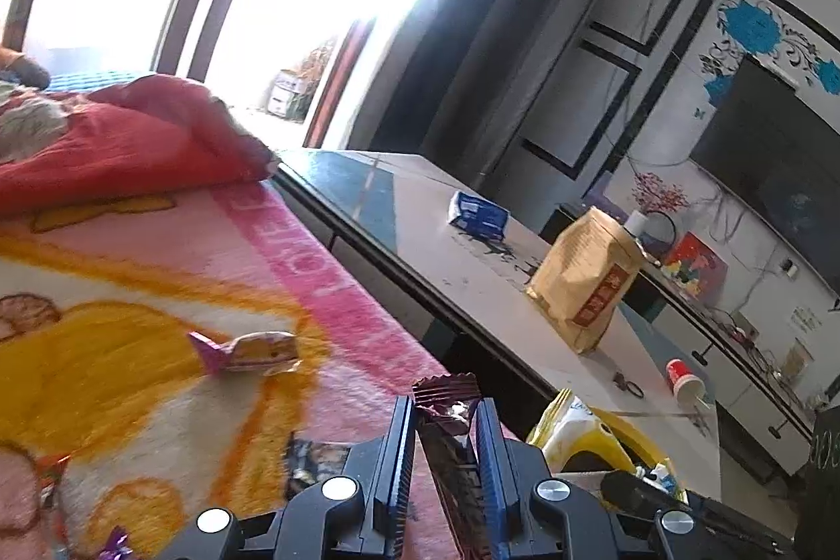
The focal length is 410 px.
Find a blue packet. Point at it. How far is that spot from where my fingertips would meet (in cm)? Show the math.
Where the fingertips would meet: pixel (445, 417), depth: about 13.1 cm
Blue packet: pixel (476, 215), depth: about 104.1 cm
Ahead = object depth - fingertip depth = 104.1 - 13.1 = 91.0 cm
Right of the fingertips: about 7.8 cm
Down from the fingertips: about -27.8 cm
Distance = sqrt(ahead^2 + right^2 + down^2) = sqrt(91.0^2 + 7.8^2 + (-27.8)^2) = 95.5 cm
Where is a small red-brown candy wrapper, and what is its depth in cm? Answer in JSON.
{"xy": [447, 400], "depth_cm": 12.3}
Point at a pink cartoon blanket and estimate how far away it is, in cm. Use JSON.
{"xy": [100, 339], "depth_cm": 20.2}
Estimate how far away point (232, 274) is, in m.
0.318
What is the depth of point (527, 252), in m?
1.144
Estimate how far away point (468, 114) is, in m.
2.058
